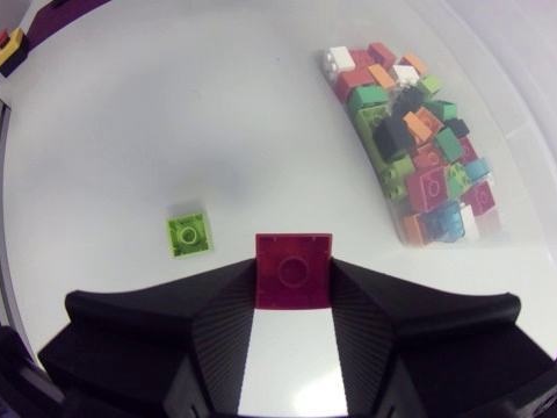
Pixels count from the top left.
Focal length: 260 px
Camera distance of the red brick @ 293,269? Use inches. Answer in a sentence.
Seen from the camera, the red brick @ 293,269 lies at a depth of 4.4 in.
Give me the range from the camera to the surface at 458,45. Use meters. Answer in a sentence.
From the viewpoint of this photo, the surface at 458,45 is 0.206 m away.
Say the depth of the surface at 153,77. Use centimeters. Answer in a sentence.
Seen from the camera, the surface at 153,77 lies at a depth of 25.8 cm.
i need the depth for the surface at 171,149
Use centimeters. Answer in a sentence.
The surface at 171,149 lies at roughly 23.8 cm from the camera.
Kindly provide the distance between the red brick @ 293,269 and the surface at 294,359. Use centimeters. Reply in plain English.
Straight-line distance, the red brick @ 293,269 to the surface at 294,359: 13.5 cm.
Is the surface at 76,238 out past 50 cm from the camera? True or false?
false
